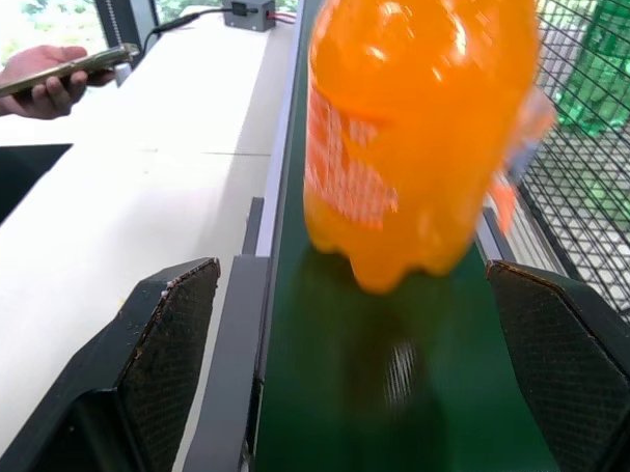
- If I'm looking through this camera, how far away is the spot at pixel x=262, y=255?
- 162 millimeters
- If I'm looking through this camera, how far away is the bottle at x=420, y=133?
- 103 millimeters
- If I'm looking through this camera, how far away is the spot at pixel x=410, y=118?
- 101 millimeters
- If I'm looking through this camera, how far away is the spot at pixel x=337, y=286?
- 149 millimeters
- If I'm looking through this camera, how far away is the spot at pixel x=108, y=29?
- 805 millimeters
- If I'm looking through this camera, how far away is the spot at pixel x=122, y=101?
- 461 millimeters
